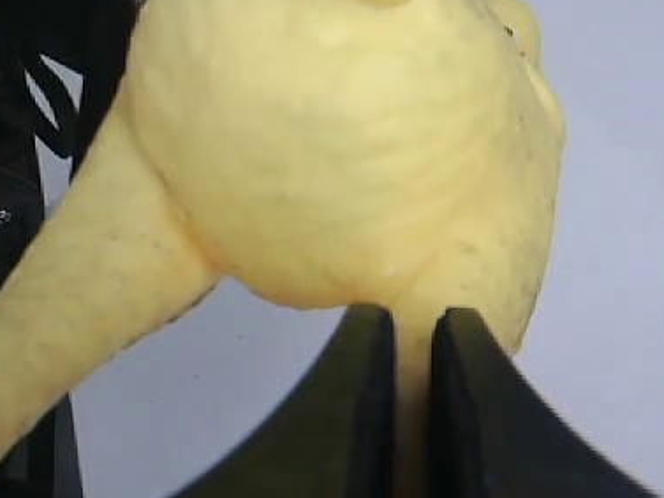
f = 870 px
- which one is more distant the spot at pixel 4,220 or the spot at pixel 275,99
- the spot at pixel 4,220
- I'd like the distance from the camera to the spot at pixel 159,449.
- 513 mm
- How much distance separates the camera from the spot at pixel 175,359?
- 542 mm
- From the camera, how far is the spot at pixel 481,234?
- 135 mm
- What's the distance between the spot at pixel 175,359 and the spot at pixel 4,220?
- 162 mm
